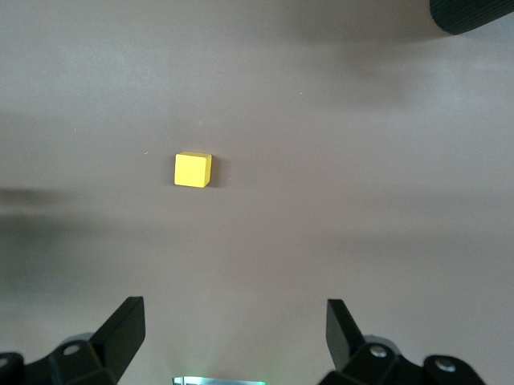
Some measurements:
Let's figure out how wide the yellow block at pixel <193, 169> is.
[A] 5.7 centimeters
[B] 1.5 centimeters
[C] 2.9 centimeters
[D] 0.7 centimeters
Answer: A
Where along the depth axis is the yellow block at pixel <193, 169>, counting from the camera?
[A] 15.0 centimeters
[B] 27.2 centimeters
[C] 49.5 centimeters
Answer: C
